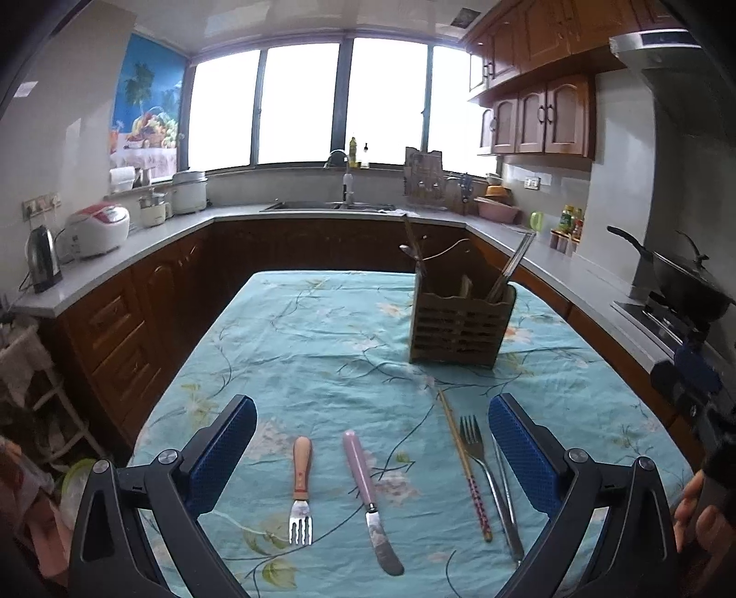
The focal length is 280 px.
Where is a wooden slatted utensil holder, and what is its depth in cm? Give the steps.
Position in the image: (456, 326)
Edge pixels: (458, 363), (469, 242)
Size in pixels = sqrt((469 - 458)^2 + (363 - 242)^2) = 121 px
True size: about 18.9 cm
Distance from the camera = focal length * true size / size in pixels = 280 * 18.9 / 121 = 43.7 cm
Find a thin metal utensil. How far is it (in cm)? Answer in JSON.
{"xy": [494, 296], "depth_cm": 41.7}
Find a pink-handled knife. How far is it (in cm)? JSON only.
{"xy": [387, 557], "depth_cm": 17.8}
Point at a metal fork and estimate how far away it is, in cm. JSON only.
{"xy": [471, 437], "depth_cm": 30.5}
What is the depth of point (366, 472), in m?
0.26
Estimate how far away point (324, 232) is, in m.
1.46
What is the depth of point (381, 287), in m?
0.68
